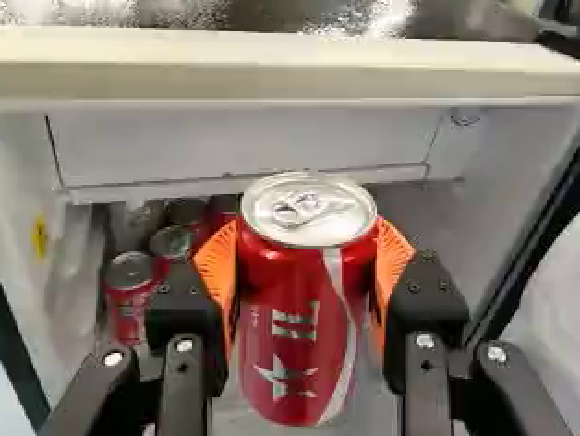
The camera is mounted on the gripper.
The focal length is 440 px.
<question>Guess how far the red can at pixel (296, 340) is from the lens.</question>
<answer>18.6 cm</answer>
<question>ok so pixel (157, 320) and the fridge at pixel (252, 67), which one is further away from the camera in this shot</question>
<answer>the fridge at pixel (252, 67)</answer>
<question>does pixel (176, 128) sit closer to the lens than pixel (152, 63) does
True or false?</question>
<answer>false</answer>
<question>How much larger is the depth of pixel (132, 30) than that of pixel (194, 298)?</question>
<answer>11.0 cm</answer>
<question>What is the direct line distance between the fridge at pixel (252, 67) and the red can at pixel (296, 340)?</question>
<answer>14.5 cm</answer>
